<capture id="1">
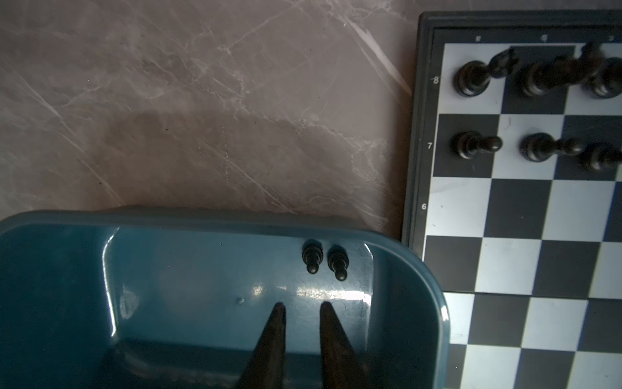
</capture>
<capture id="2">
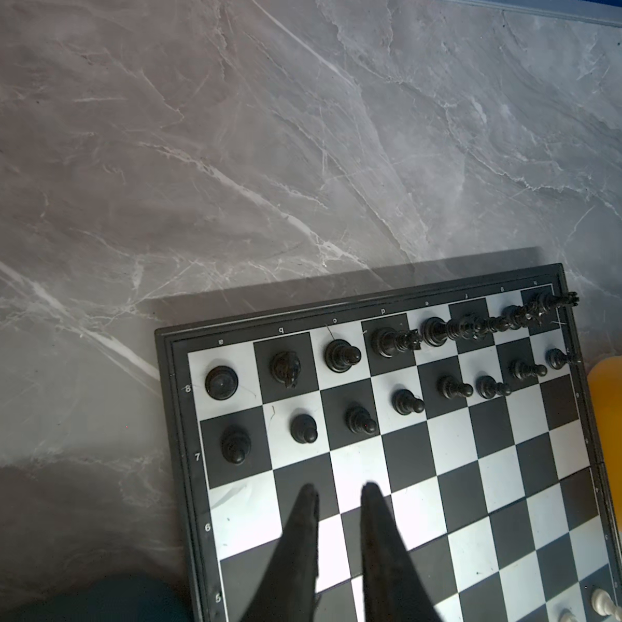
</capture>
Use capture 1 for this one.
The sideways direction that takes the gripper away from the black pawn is left.
